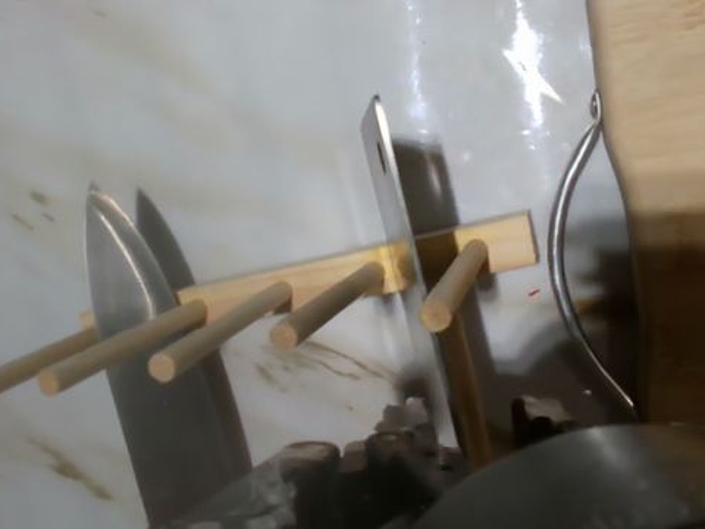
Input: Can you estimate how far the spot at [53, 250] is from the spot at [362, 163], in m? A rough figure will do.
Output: around 0.17 m
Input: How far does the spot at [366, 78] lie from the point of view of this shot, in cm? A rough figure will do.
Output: around 28 cm
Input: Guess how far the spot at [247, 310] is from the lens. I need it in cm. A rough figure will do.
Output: around 24 cm
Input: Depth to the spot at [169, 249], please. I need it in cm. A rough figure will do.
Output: around 32 cm
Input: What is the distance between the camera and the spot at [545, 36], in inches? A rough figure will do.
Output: around 10 in
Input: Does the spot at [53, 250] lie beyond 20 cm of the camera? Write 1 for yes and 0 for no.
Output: 1
